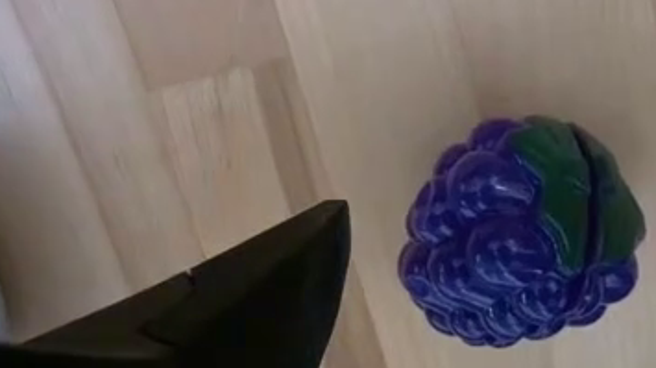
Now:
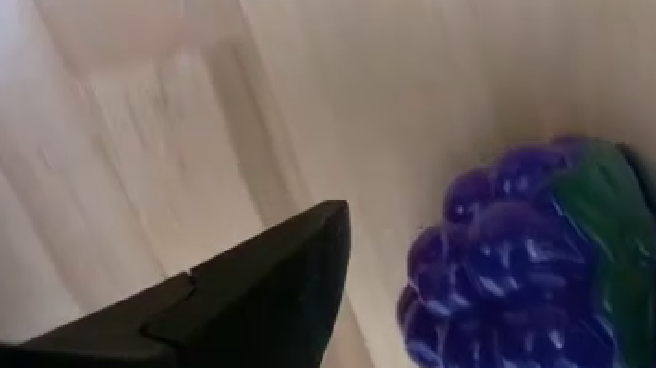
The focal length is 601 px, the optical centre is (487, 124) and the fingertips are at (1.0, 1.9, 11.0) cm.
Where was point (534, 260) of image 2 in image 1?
[497, 191]
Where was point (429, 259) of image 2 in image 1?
[421, 204]
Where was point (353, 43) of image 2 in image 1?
[368, 59]
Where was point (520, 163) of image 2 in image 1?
[489, 131]
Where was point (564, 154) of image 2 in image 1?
[523, 123]
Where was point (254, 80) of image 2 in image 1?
[290, 91]
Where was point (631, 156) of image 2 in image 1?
[575, 129]
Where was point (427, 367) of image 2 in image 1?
[420, 297]
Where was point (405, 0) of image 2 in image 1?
[408, 26]
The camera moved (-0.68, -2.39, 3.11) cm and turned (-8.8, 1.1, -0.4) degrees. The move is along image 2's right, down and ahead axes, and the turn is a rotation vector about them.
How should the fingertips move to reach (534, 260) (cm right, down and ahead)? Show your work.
Match in image 1: (497, 191)
Lens distortion: small
Without the rotation = (497, 191) rotated by (8.8, -1.1, 0.4) degrees = (485, 98)
Parallax in y = 98 − 260 = -162 px
Pixels from centre = 98 − 124 = -26 px
Depth = (focal length × move down − pixels from centre × move ahead) ÷ parallax = (601 × (-2.39) − (-26) × 3.11) ÷ (-162) = (-1436.39 − (-80.86)) ÷ (-162) = -1355.53 ÷ (-162) = 8.4 cm
Right of the camera = (x − centre x) × depth ÷ focal length = (534 − 487) × 8.4 ÷ 601 = 0.7 cm
Down from the camera = (y − centre y) × depth ÷ focal length = (260 − 124) × 8.4 ÷ 601 = 1.9 cm
Offset = (right, down, depth) − fingertips = (0.7, 1.9, 8.4) − (1.0, 1.9, 11.0) = (-0.3, 0.0, -2.6) cm
Between the fingers? yes
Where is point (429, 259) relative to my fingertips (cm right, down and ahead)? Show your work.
Match in image 1: (421, 204)
Lens distortion: small
Without the rotation = (421, 204) rotated by (8.8, -1.1, 0.4) degrees = (410, 111)
Parallax in y = 111 − 259 = -148 px
Pixels from centre = 111 − 124 = -13 px
Depth = (focal length × move down − pixels from centre × move ahead) ÷ parallax = (601 × (-2.39) − (-13) × 3.11) ÷ (-148) = (-1436.39 − (-40.43)) ÷ (-148) = -1395.96 ÷ (-148) = 9.4 cm
Right of the camera = (x − centre x) × depth ÷ focal length = (429 − 487) × 9.4 ÷ 601 = -0.9 cm
Down from the camera = (y − centre y) × depth ÷ focal length = (259 − 124) × 9.4 ÷ 601 = 2.1 cm
Offset = (right, down, depth) − fingertips = (-0.9, 2.1, 9.4) − (1.0, 1.9, 11.0) = (-1.9, 0.2, -1.6) cm
Between the fingers? yes
